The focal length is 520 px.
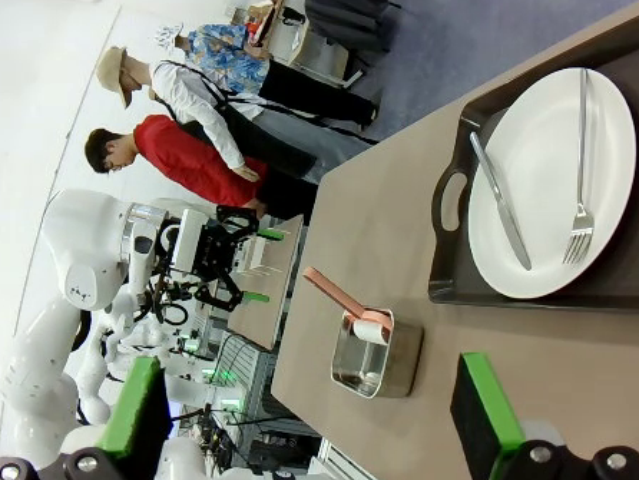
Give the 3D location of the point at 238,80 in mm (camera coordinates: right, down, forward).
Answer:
(-601, -1176, 3708)

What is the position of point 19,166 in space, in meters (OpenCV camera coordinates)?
(-2.564, -0.612, 3.913)

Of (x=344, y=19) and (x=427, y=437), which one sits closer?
(x=427, y=437)

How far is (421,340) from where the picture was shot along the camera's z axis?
2.314 feet

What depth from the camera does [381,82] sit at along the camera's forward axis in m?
3.90

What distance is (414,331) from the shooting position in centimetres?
68.9

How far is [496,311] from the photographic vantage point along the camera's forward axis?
1.886 feet

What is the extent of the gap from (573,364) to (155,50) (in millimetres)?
4718

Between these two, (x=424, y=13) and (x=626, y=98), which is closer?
(x=626, y=98)

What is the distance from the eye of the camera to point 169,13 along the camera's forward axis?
442.6cm

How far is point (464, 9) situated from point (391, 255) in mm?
2436

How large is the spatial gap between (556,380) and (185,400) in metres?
1.96

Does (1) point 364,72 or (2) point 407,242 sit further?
(1) point 364,72

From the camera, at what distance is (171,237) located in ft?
2.14

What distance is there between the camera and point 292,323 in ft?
4.17

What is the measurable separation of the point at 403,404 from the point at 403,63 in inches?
127.65

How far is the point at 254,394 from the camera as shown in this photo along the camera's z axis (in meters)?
2.14

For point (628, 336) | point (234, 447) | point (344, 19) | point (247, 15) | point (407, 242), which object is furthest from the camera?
point (247, 15)

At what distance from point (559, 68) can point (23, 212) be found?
4383 mm

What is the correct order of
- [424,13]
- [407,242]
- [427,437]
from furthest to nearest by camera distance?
[424,13], [407,242], [427,437]

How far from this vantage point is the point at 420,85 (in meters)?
3.14

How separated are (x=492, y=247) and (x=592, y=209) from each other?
0.492 ft

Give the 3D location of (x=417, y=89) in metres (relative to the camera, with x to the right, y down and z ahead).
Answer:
(0.619, -0.948, 3.156)
